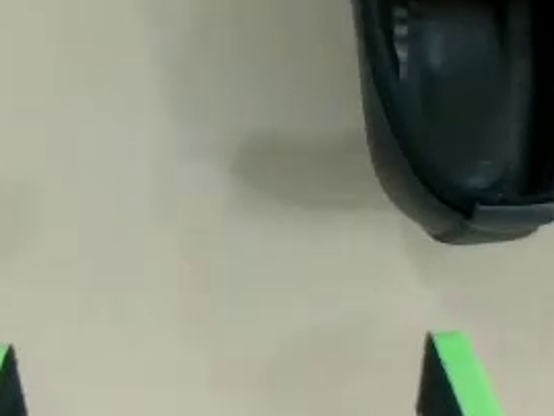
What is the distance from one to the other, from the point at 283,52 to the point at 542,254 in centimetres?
13.9

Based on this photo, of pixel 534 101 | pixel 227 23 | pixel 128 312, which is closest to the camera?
pixel 534 101

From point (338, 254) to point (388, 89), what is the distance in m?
0.114

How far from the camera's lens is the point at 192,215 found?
31.1 cm

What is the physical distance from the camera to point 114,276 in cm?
31.9

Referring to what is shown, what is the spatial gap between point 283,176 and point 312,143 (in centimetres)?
1.8

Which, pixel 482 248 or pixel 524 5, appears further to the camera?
pixel 482 248

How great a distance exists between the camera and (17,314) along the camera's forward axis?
0.325 metres

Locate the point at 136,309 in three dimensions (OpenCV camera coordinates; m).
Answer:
(-0.060, 0.045, 0.321)

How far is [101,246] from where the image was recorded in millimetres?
316

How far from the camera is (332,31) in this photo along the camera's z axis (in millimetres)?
292

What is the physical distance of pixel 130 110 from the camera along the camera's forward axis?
0.303 meters

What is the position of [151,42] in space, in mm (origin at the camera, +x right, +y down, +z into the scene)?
(-51, -67, 296)

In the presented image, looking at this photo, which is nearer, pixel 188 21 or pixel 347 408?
pixel 188 21

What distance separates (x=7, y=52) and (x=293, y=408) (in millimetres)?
199

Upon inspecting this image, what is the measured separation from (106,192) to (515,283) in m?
0.179

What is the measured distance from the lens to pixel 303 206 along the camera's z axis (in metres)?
0.308

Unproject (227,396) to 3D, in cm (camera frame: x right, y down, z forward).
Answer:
(-2.1, 8.4, 32.8)

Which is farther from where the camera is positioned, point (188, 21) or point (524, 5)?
point (188, 21)

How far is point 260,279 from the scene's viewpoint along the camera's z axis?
315 millimetres

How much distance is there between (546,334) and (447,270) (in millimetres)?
56

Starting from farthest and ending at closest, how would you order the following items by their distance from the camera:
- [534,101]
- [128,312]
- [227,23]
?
[128,312]
[227,23]
[534,101]

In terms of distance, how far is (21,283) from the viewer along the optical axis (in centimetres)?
32.2
